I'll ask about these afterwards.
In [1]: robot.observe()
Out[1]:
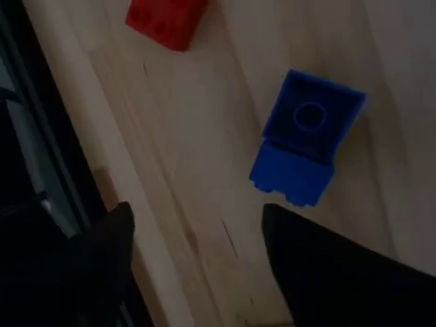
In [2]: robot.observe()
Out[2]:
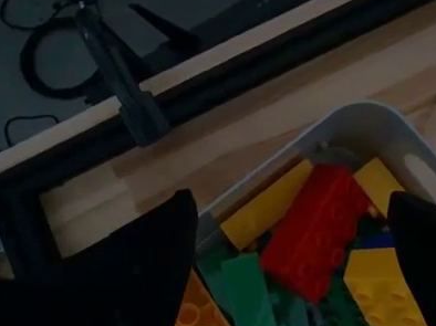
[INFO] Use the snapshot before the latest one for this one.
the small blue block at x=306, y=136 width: 31 mm.
